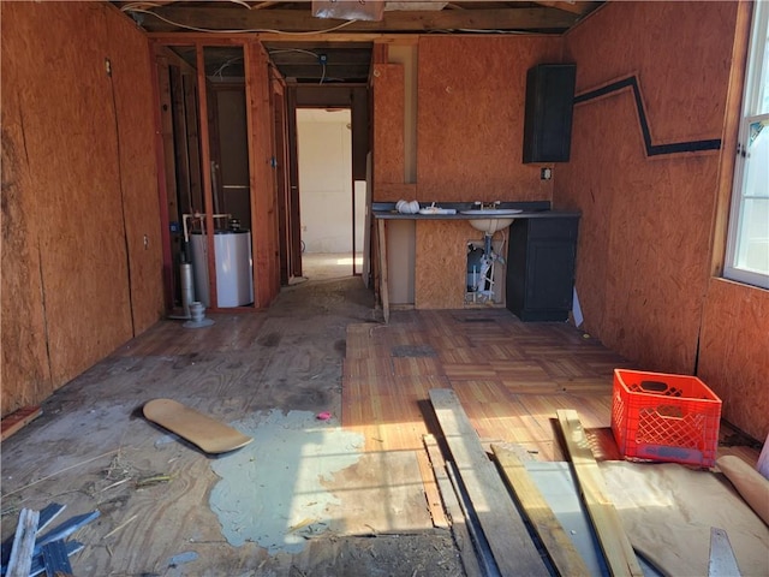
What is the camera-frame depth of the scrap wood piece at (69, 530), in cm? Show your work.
Edges: (35, 547), (98, 510)
True size across the line of sight ≈ 26.4 cm
Size in the image = √((98 − 35)² + (547 − 510)²) = 73 px
Focal length ≈ 510 px
Distance = focal length × true size ÷ size in the image = 510 × 26.4 ÷ 73 = 184.4 cm
